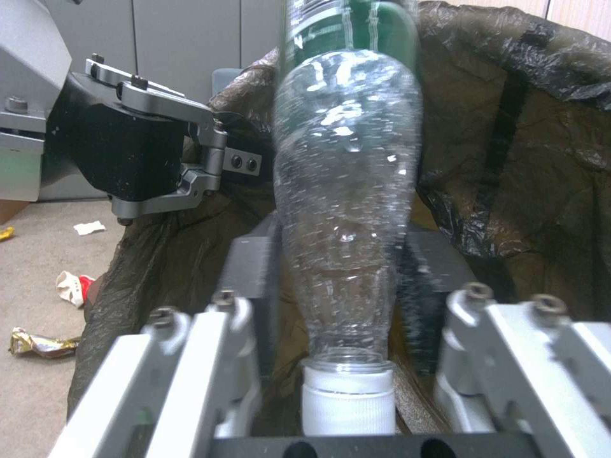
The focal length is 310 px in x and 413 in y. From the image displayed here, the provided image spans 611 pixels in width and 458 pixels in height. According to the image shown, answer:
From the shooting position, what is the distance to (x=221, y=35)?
156.3 centimetres

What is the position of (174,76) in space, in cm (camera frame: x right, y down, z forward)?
(-64.2, -56.1, 150.7)

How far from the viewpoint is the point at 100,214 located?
1.195 m

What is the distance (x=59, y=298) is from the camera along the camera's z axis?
2.378ft

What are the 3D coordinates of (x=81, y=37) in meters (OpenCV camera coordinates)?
(-0.968, -0.624, 1.329)

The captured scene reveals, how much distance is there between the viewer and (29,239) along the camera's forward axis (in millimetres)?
961

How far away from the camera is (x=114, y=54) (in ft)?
4.555

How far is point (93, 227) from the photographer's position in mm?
1077

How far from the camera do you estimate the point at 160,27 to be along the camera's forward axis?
1441 mm

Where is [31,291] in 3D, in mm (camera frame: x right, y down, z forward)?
(-657, 110, 738)

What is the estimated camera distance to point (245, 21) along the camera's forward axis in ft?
5.250

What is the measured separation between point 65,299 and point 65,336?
0.129m

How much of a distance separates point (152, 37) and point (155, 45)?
26 millimetres

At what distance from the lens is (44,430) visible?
1.533 ft

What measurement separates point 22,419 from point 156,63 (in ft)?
4.288

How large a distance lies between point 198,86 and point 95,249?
0.858m
